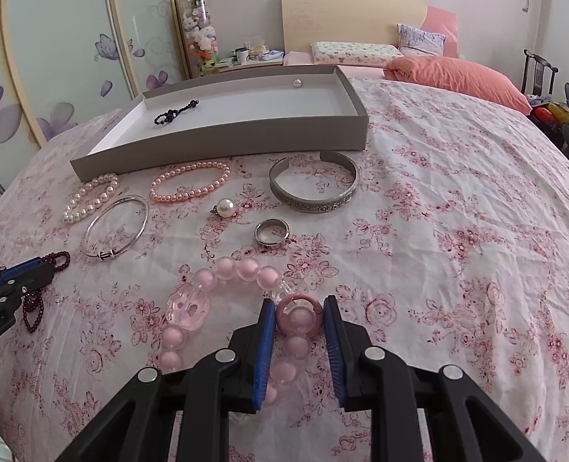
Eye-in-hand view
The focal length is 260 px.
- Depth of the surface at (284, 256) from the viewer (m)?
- Roughly 0.150 m.
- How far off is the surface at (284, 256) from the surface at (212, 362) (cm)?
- Roughly 8.6 cm.
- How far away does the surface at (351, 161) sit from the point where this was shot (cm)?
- Roughly 19.3 cm.
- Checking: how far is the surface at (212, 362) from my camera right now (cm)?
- Roughly 7.1 cm.
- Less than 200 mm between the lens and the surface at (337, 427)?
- Yes.
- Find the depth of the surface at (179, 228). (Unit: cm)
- Roughly 17.3 cm.
